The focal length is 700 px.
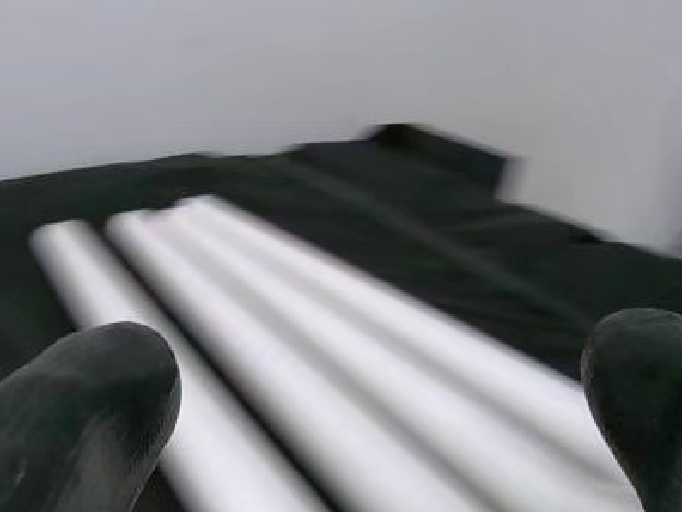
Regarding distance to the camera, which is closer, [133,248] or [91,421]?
[91,421]

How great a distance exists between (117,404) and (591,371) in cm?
6.3

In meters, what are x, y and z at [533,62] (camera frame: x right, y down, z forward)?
(0.235, -0.236, 0.879)

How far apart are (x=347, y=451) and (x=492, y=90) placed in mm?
684

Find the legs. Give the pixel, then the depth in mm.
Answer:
[337,464], 255 mm

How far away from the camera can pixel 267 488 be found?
9.14 inches

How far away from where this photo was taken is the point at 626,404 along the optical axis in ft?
0.289

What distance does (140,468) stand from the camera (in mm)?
84

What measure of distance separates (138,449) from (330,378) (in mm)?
228

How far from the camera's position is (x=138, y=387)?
81mm

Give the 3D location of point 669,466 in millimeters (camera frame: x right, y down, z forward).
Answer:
(37, 24, 79)

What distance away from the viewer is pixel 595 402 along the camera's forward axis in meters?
0.097

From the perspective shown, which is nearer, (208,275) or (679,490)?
(679,490)

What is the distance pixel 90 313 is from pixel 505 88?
0.652 meters

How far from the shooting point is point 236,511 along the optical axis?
0.222m

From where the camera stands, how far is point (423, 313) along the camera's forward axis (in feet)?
1.212

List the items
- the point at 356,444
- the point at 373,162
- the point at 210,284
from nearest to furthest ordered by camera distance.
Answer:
the point at 356,444
the point at 210,284
the point at 373,162

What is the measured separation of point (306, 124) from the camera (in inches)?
29.39
